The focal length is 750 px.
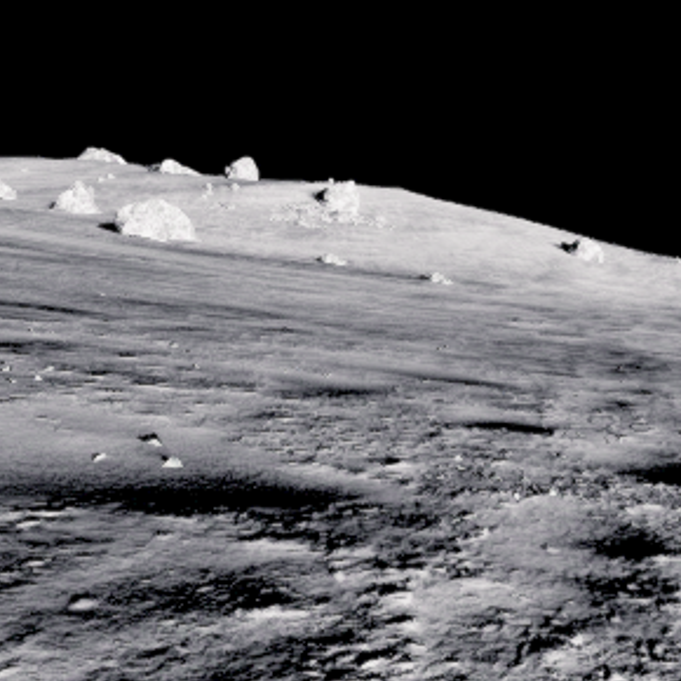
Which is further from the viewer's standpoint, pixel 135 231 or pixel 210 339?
pixel 135 231

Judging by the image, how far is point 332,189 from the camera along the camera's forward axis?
70674 mm

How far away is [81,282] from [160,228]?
31858mm

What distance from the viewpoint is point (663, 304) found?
51.9 metres

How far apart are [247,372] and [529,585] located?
3.53 m

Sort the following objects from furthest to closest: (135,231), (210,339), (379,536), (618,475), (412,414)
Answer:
(135,231)
(210,339)
(412,414)
(618,475)
(379,536)

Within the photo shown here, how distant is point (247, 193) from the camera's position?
72.3m

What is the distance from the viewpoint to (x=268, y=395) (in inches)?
180

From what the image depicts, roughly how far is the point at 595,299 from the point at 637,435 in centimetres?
4556

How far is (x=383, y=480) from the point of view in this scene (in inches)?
118

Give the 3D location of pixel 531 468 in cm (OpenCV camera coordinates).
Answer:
(90, 58, 348)

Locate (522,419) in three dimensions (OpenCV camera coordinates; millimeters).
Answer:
(1193, 499, 4849)

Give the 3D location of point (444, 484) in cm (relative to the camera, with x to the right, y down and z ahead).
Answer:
(43, 55, 303)

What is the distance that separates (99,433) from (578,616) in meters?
2.04

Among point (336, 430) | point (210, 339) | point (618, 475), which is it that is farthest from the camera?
point (210, 339)

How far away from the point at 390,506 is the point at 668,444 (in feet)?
8.62

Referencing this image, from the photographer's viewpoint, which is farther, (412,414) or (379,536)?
(412,414)

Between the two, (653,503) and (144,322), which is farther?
(144,322)

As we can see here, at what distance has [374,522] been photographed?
8.19ft

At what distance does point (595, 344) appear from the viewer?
15883 millimetres

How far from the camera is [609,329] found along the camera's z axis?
72.1ft

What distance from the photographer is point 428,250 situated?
6030 centimetres

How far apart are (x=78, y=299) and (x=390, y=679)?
27.5 feet
